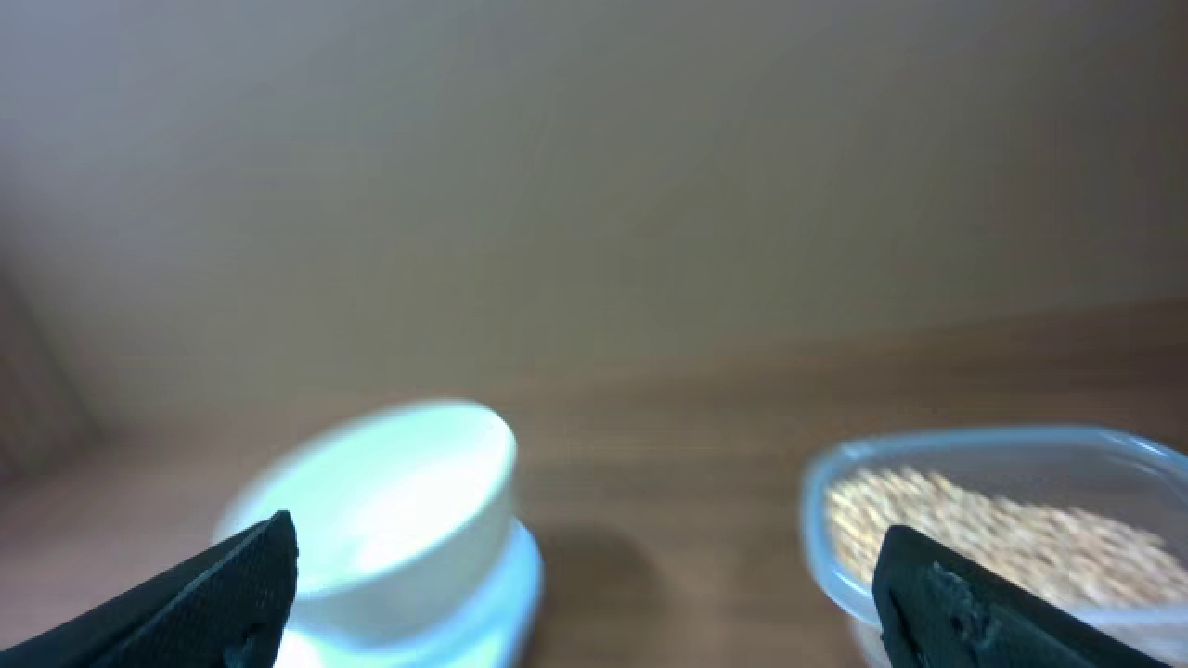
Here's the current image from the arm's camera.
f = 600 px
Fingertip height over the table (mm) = 210
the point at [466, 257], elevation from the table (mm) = 149
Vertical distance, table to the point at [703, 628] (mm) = 0
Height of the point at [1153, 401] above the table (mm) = 0
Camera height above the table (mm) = 275
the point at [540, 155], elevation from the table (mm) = 235
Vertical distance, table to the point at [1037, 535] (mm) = 37
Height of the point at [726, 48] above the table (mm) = 285
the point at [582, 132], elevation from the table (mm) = 246
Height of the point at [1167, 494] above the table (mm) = 60
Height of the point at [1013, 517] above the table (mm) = 38
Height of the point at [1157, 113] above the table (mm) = 158
